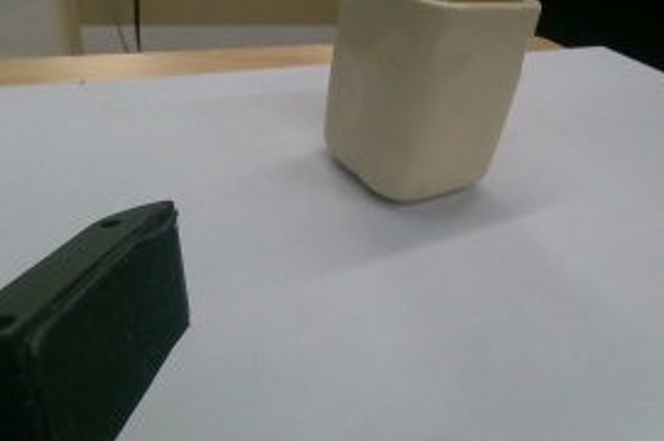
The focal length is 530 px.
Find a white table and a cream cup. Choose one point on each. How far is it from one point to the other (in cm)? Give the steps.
White table: pixel (388, 324), depth ≈ 21.8 cm
Cream cup: pixel (427, 77), depth ≈ 24.2 cm
Offset across the image ≈ 10.9 cm
Depth offset = 24.2 - 21.8 = 2.4 cm
Total distance = √(offset across the image² + depth offset²) = √(10.9² + 2.4²) = 11.2 cm
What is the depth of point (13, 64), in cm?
39.6
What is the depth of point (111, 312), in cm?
6.9
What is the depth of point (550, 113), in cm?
45.2
